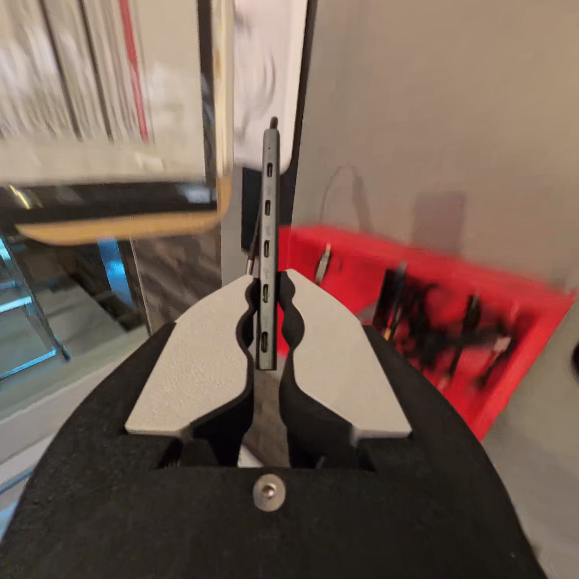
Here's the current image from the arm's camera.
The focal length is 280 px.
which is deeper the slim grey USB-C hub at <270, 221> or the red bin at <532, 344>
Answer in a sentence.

It's the red bin.

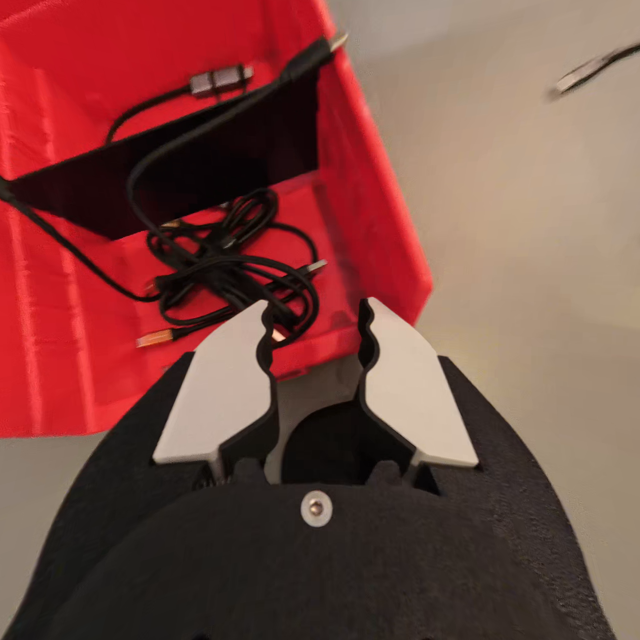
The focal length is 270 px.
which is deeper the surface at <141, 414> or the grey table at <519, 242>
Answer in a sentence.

It's the grey table at <519, 242>.

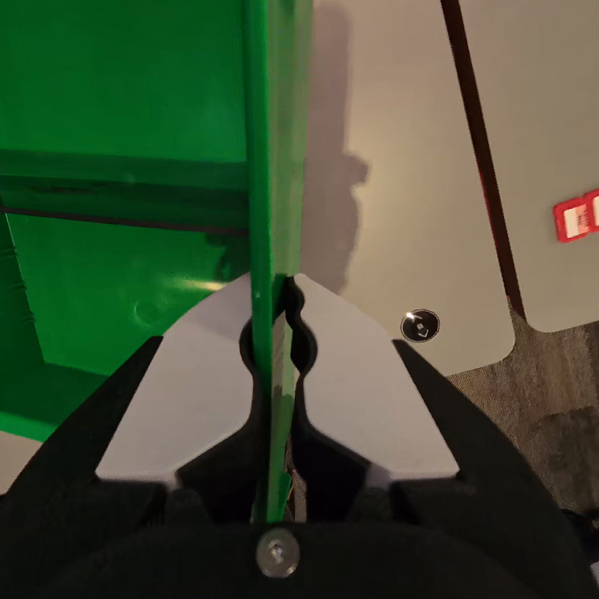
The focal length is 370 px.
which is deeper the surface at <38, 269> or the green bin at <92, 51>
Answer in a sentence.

It's the surface at <38, 269>.

